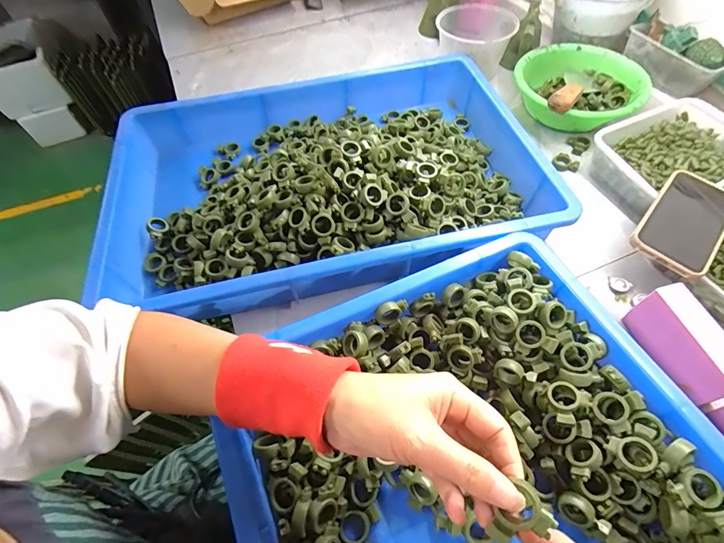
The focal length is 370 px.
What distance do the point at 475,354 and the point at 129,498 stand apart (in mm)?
383

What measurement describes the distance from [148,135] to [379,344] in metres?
0.516

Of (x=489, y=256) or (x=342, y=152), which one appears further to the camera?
(x=342, y=152)

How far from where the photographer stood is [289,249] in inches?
17.37

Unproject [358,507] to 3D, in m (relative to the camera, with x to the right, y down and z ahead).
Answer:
(-0.003, 0.210, 0.326)

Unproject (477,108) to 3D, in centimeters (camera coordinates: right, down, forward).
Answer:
(18.6, -26.2, 58.8)

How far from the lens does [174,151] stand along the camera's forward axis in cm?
62.3

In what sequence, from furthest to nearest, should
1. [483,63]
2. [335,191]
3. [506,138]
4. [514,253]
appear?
[483,63], [506,138], [335,191], [514,253]

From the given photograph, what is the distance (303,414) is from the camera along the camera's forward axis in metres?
0.240

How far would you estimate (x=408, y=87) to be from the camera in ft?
2.050

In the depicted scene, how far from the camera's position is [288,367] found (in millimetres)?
258

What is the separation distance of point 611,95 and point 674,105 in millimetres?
86

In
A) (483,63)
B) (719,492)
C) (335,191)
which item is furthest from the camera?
(483,63)

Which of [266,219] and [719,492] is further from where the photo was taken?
[266,219]

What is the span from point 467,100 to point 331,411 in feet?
1.832

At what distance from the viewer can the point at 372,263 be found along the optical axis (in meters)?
0.403

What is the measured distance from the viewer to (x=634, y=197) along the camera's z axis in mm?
506

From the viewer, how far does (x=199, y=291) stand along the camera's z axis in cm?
38.5

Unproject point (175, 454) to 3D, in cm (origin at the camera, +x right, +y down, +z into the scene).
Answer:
(-24.2, 23.7, 47.5)

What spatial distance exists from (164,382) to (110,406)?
0.050 m

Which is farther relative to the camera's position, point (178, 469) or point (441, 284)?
point (178, 469)

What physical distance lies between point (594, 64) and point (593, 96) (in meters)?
0.104

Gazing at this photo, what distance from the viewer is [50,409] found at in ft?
0.807
